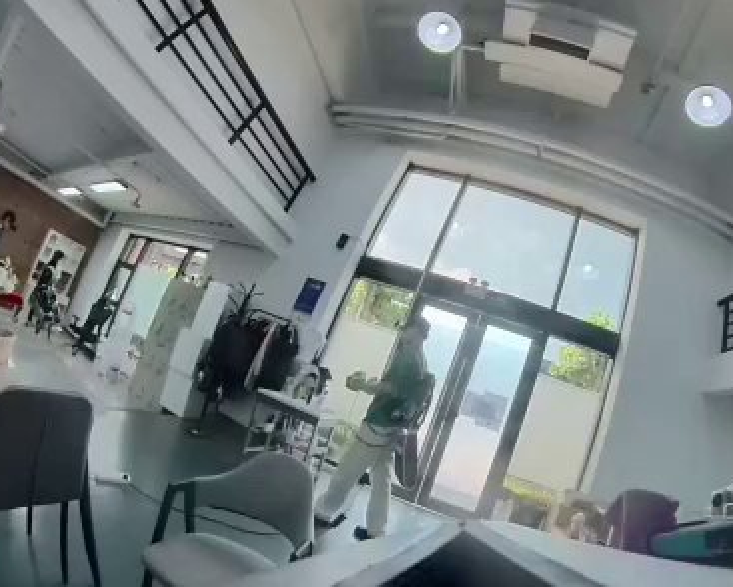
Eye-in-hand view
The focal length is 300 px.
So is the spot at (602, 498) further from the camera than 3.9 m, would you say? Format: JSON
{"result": false}
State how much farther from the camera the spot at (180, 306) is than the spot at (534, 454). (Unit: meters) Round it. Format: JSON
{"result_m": 1.4}
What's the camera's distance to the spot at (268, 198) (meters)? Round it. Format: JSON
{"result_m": 3.9}
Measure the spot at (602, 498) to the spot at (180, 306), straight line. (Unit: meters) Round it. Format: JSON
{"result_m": 5.7}
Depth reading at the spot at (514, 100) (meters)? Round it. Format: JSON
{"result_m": 4.1}
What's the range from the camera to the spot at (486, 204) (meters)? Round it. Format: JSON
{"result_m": 4.2}
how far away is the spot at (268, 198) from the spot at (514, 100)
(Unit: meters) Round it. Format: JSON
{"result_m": 3.7}
